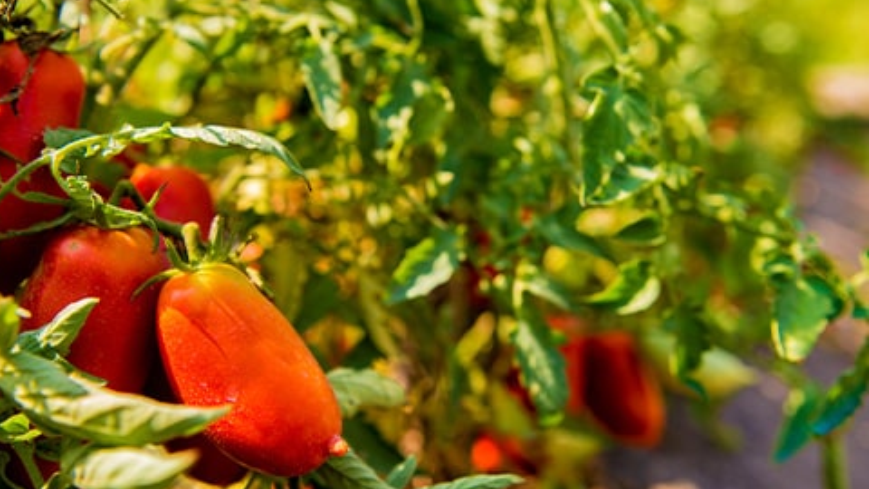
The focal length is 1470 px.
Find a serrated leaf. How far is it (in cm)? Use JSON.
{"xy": [167, 133], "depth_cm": 47.7}
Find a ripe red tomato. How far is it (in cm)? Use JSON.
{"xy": [20, 143], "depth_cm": 52.6}
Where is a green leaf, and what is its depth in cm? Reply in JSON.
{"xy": [76, 393], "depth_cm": 42.6}
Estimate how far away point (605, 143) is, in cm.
58.8
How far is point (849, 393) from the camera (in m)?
0.618
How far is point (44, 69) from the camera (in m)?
0.539
